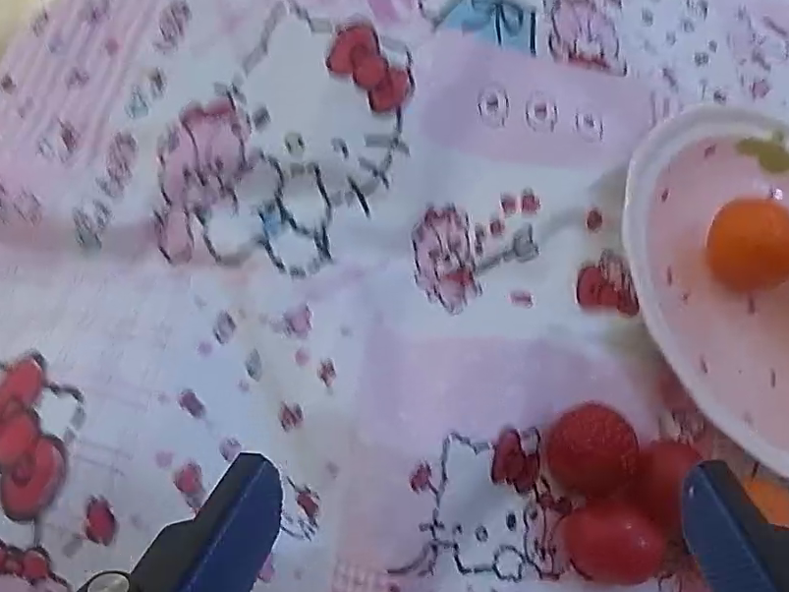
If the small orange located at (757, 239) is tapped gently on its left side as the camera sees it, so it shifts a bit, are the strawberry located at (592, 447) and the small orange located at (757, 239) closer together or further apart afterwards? further apart
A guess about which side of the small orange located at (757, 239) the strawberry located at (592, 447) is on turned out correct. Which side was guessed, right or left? left
